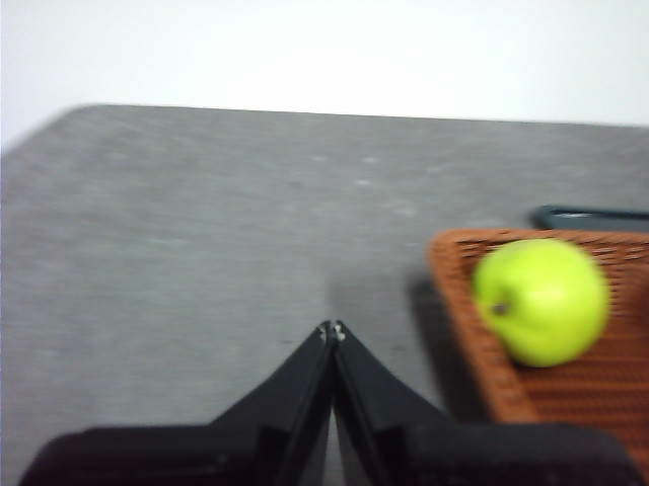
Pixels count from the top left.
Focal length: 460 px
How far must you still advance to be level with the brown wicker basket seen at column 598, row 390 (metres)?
0.109 metres
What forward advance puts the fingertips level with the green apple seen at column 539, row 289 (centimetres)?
10.3 centimetres
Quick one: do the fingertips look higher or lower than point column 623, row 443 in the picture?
higher
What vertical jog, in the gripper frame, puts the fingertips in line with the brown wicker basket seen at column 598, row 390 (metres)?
down 0.104 metres
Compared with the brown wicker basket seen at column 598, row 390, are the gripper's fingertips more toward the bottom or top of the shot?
top
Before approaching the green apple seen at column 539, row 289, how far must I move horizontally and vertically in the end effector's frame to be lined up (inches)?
right 4.3 inches; down 1.4 inches
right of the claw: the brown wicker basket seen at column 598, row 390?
yes
